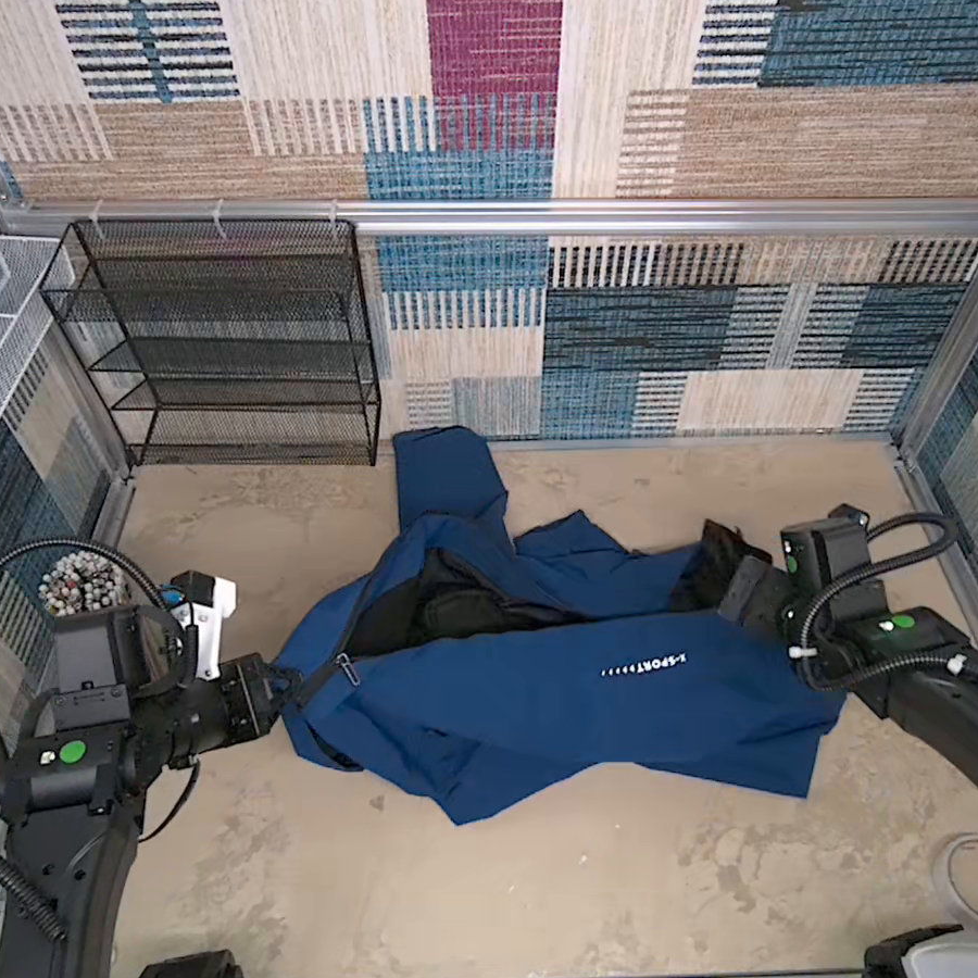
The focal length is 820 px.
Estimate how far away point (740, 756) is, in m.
0.884
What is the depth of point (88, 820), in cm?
48.8
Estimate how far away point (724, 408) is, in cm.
122.9
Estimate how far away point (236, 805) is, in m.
0.897
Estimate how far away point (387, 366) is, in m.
1.156
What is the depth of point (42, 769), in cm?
51.2
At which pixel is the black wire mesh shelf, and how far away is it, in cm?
(208, 341), 111.9 cm
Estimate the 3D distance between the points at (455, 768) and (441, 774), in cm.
1.6
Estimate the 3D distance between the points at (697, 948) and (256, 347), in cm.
89.8
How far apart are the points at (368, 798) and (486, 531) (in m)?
0.367
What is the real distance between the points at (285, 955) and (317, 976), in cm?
3.9
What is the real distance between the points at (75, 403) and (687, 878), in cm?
98.6
